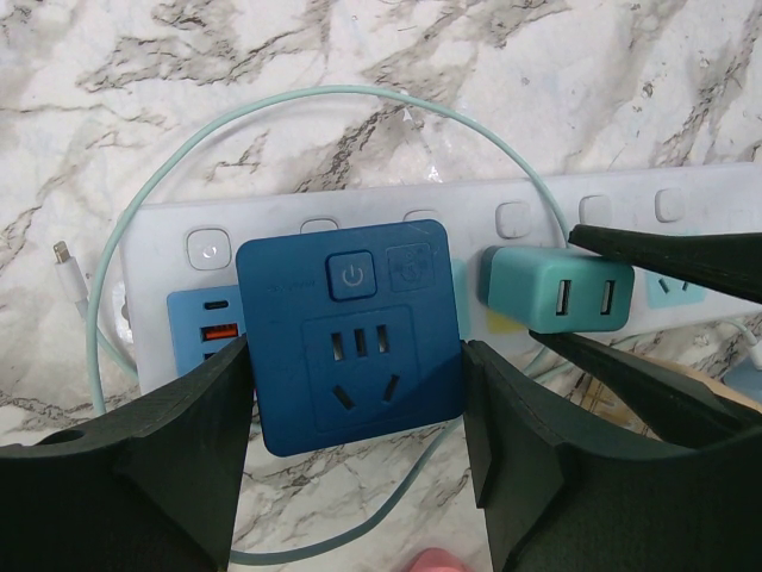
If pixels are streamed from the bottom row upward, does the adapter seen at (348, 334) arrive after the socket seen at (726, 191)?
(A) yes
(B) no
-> B
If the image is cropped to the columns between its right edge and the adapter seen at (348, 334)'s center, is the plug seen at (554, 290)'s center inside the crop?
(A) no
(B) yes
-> B
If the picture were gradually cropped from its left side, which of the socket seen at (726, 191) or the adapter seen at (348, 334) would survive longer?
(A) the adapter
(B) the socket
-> B
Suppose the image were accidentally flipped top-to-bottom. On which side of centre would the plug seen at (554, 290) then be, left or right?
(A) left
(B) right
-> B
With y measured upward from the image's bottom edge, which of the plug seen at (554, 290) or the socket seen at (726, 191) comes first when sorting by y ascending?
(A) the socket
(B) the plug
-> B
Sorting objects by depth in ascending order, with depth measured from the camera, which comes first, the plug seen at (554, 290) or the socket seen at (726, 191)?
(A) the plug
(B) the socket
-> A
